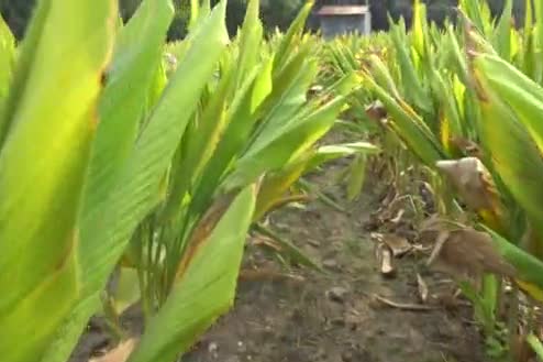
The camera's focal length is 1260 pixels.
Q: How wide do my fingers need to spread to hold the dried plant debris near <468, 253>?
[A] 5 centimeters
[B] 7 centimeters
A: B
